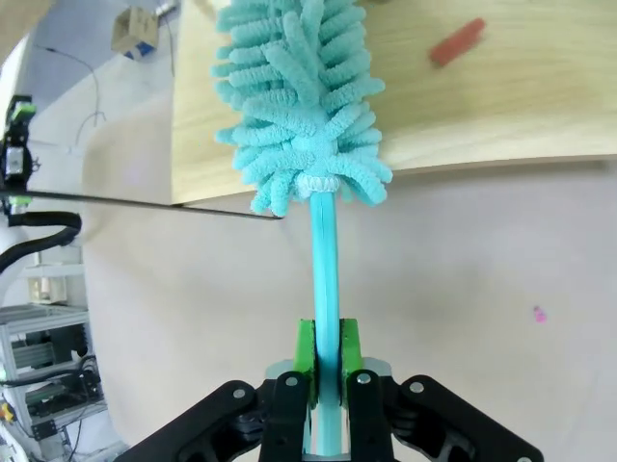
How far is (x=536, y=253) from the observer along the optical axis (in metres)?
0.28

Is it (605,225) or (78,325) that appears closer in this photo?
(605,225)

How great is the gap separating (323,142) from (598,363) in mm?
358

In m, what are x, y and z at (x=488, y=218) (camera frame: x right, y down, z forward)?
(0.172, -0.020, 0.301)

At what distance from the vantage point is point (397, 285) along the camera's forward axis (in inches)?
13.25

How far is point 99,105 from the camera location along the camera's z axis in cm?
184.1

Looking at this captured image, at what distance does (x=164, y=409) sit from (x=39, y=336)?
2123 mm

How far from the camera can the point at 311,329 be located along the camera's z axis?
0.434 feet

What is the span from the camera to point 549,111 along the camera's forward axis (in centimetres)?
14.4

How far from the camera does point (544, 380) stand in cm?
27.6

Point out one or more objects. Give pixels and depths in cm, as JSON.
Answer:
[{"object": "duster", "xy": [298, 95], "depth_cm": 12.4}, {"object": "small red scrap", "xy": [458, 43], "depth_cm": 16.1}]

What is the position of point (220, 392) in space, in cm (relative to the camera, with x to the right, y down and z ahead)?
(-2.7, 4.7, 9.8)

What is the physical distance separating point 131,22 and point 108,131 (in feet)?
5.00

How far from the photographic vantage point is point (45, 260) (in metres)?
2.13

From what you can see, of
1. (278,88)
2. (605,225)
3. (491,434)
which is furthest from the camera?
(605,225)

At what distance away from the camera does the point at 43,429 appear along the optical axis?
1.25 metres

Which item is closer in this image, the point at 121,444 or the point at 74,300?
the point at 121,444

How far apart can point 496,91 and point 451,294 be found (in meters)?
0.21
